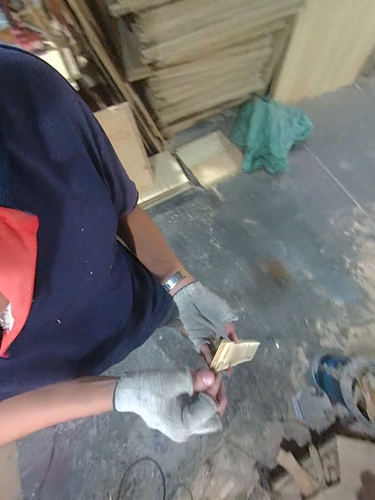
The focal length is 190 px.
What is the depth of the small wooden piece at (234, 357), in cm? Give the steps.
Edge pixels: (210, 368), (259, 343)
True size ≈ 10.6 cm
Size in pixels = √((259 − 210)² + (368 − 343)²) = 55 px
Distance from the camera = focal length × true size / size in pixels = 190 × 10.6 / 55 = 36.6 cm
